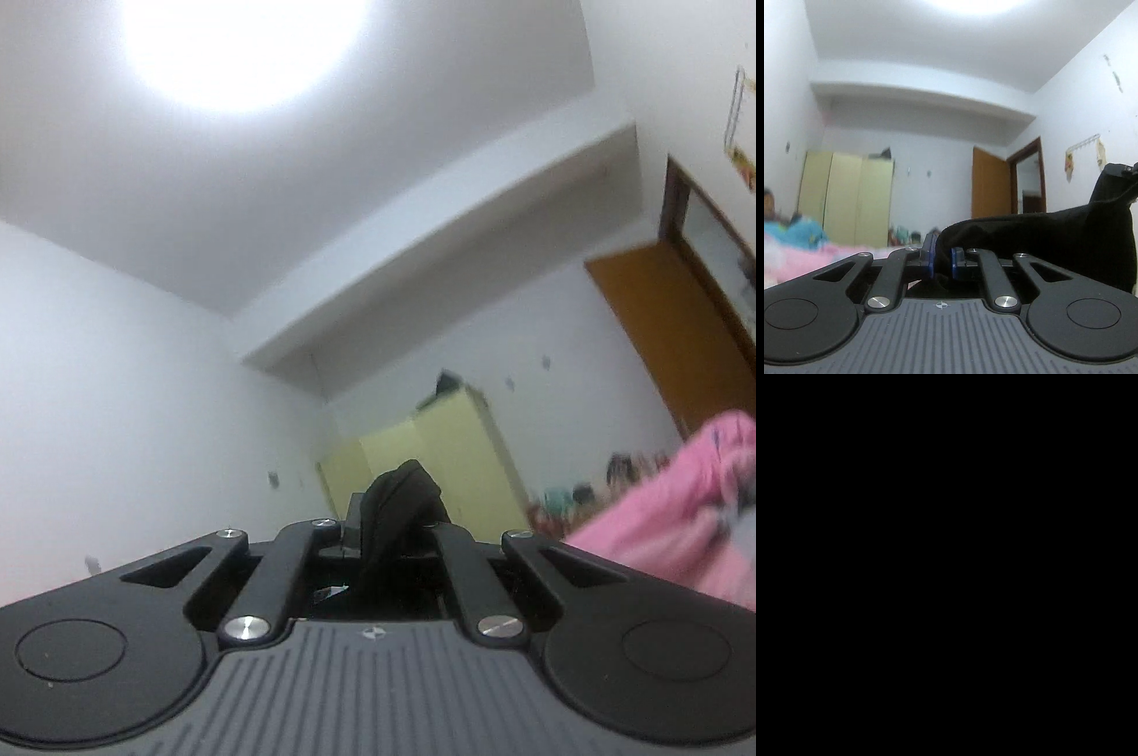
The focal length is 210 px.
In this picture, how far from the camera is the yellow wardrobe near (846, 198)? Answer: Around 208 cm
In this picture, how far from the camera is the open orange door near (989, 187)? Answer: Around 272 cm
In this picture, how far from the camera is the spot at pixel (783, 103)? Answer: Around 137 cm
In this picture, how far from the camera is the spot at pixel (902, 173)? Answer: Around 275 cm
In this picture, how far from the camera is the spot at pixel (876, 218)? Answer: Around 218 cm
In this picture, how far from the camera is the spot at pixel (934, 103)? Answer: Around 240 cm
Estimate the camera's range to the spot at pixel (1102, 76). Answer: Around 135 cm
